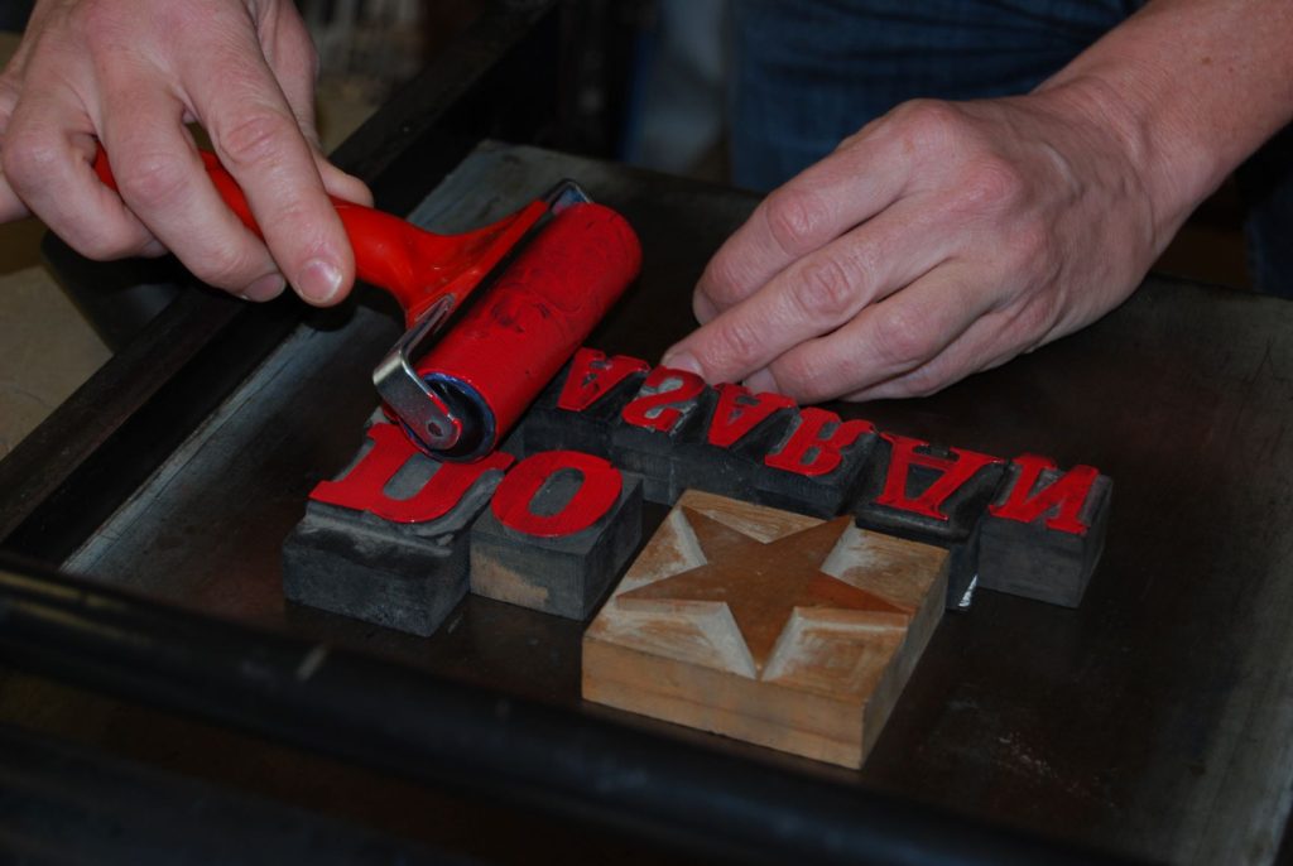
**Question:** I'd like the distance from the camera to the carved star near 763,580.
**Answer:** 657 mm

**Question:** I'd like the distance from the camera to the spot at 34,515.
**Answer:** 685 mm

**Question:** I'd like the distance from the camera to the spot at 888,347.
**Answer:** 741 mm

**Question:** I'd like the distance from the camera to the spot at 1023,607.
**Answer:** 682 mm

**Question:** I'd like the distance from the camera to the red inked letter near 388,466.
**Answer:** 701 mm

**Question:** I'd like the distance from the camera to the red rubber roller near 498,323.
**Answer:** 708 mm

